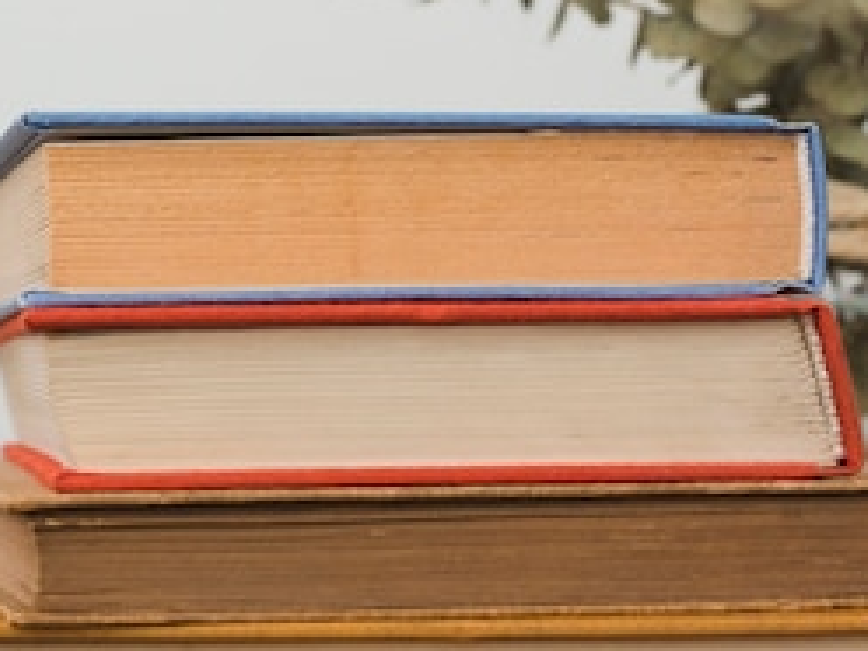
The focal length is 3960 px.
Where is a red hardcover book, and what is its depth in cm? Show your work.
Pixel: (428, 393)
Endpoints: (8, 393), (848, 386)
Size in the image = sqrt((848 - 8)^2 + (393 - 386)^2) = 840 px
True size ≈ 15.0 cm
Distance = focal length * true size / size in the image = 3960 * 15.0 / 840 = 70.7 cm
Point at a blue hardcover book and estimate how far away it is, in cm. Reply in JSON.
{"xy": [386, 204], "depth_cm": 71.1}
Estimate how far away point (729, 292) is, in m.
0.713
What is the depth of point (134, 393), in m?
0.706
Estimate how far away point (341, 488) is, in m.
0.697
